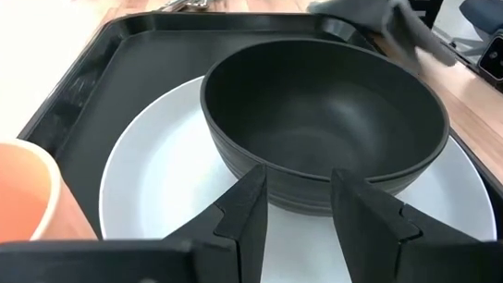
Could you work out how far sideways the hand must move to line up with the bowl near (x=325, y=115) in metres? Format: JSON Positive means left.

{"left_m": -0.035}

